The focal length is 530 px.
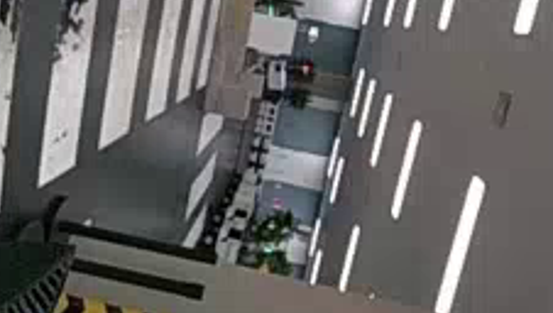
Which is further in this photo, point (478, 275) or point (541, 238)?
point (478, 275)

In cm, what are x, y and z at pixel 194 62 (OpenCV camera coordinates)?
(-85.8, -99.0, 547.8)

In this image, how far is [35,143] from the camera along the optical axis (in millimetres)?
2408

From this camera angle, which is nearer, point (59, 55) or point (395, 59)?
point (59, 55)

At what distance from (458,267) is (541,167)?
1339 mm

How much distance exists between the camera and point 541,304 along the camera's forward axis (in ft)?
10.01

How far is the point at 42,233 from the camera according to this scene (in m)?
2.65

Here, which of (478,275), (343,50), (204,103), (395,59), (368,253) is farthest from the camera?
(343,50)

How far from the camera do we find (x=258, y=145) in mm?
14887

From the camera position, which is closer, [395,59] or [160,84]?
[160,84]

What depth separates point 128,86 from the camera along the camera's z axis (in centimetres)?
355.1

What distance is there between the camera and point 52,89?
2450 mm

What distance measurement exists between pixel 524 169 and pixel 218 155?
20.960ft

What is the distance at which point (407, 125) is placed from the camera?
714.3 cm

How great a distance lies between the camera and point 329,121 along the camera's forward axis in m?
14.66

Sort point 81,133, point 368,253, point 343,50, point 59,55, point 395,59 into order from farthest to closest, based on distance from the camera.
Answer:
point 343,50 → point 395,59 → point 368,253 → point 81,133 → point 59,55

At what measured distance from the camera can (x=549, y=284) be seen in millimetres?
3011

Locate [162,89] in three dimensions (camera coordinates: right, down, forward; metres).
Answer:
(-0.963, -0.573, 4.445)

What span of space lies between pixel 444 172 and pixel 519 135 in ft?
5.03

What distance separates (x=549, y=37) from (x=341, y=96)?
1098.1 cm

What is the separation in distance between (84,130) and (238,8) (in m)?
4.53

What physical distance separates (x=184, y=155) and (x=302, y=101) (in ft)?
28.61

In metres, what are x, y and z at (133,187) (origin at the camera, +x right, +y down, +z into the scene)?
(-1.150, 0.241, 4.275)
